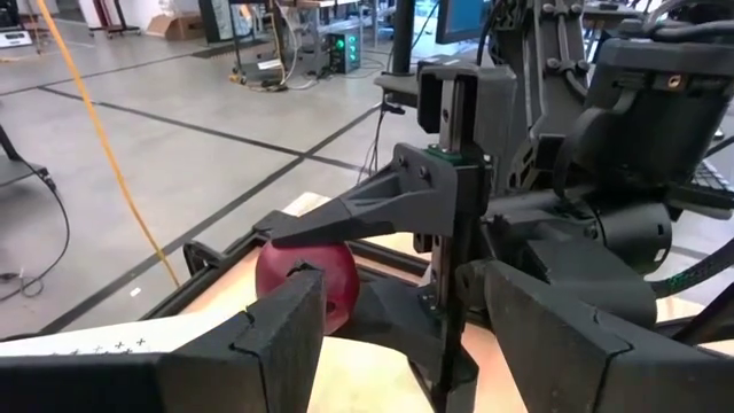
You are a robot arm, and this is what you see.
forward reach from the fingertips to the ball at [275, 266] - 0.04 m
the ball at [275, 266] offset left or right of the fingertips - left: 0.05 m
